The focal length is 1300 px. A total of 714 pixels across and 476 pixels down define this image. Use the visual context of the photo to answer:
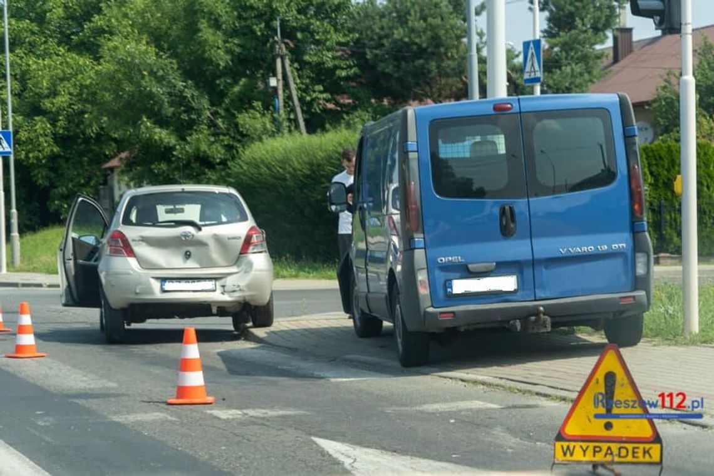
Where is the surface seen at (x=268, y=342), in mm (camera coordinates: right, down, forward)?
(-944, 1118, 13820)

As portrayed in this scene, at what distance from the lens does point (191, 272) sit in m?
13.7

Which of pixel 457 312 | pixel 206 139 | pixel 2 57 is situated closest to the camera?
pixel 457 312

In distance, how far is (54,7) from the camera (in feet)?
199

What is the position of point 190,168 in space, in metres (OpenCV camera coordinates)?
(-5.07, -2.13, 39.56)

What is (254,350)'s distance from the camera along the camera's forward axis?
13344 mm

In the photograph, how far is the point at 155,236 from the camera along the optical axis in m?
13.8

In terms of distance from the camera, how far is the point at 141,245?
1375cm

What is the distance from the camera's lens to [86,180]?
191 feet

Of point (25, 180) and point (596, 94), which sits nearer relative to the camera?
point (596, 94)

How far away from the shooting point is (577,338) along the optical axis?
41.2ft

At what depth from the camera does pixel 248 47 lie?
126ft

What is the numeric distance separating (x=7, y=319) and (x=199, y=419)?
11067 mm

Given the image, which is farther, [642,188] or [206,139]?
[206,139]

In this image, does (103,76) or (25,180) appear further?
(25,180)

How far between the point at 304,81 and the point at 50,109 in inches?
792

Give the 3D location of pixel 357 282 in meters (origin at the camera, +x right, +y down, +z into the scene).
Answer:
(0.01, 0.46, 13.22)

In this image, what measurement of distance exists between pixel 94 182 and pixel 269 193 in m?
28.9

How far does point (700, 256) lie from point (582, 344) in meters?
19.1

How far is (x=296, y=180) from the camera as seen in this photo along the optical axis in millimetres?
30391

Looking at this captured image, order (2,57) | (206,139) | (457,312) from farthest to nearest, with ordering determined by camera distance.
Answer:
(2,57), (206,139), (457,312)

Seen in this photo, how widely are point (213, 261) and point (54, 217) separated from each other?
49.1m

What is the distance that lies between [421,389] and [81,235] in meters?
6.56
